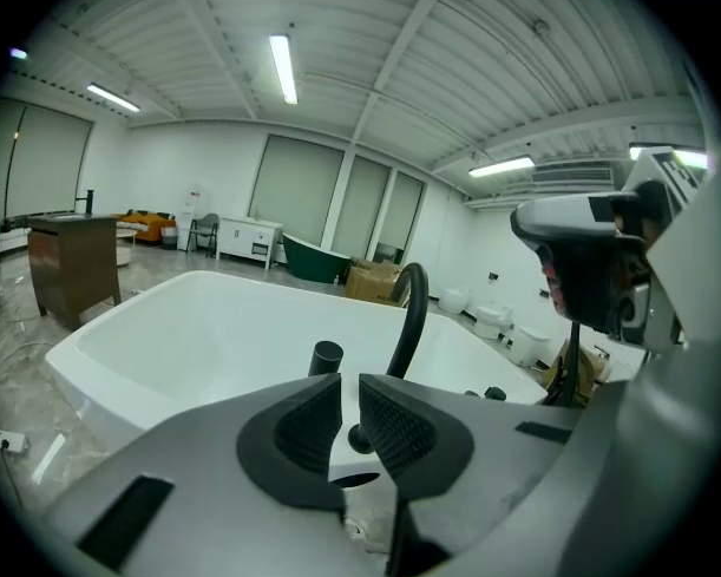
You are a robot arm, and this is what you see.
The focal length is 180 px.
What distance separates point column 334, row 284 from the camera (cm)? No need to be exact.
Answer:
318 centimeters
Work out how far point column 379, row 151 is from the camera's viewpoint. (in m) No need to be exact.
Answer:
3.03 meters
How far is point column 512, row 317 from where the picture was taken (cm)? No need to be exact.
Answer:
272 centimeters
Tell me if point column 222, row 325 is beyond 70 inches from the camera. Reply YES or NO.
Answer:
NO
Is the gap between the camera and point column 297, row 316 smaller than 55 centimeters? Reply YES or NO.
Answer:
NO
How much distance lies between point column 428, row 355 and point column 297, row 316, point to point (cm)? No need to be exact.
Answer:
82 centimeters
